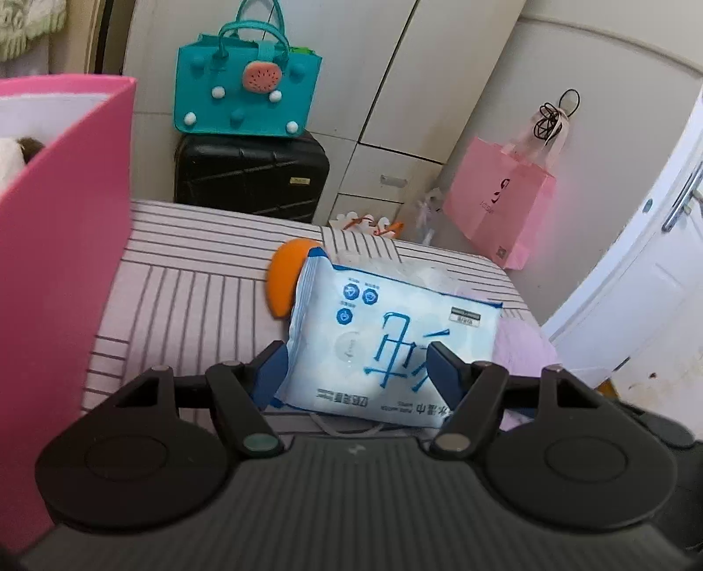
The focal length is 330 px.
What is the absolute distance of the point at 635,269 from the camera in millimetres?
611

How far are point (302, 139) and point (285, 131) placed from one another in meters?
0.072

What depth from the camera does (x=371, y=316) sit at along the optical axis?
0.525ft

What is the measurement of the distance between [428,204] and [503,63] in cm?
57.3

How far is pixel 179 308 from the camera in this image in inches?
6.75

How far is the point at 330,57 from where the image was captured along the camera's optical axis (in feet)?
2.375

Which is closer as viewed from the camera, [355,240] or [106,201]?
[106,201]

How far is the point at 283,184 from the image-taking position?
71.1 cm

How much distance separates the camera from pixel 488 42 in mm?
775

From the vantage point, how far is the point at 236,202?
694mm

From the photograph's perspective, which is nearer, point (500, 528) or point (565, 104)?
point (500, 528)

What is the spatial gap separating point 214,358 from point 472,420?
14.0cm

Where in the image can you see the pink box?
(61, 245)

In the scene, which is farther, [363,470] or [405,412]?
[405,412]

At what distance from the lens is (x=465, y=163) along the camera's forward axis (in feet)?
2.866

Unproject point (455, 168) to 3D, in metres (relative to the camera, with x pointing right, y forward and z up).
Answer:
(0.341, 1.037, 0.349)

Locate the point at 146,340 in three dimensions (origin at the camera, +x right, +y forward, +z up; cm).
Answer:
(-11.2, 14.8, -3.7)

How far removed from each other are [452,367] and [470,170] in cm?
86.4

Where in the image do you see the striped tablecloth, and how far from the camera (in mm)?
(183,298), 178 mm
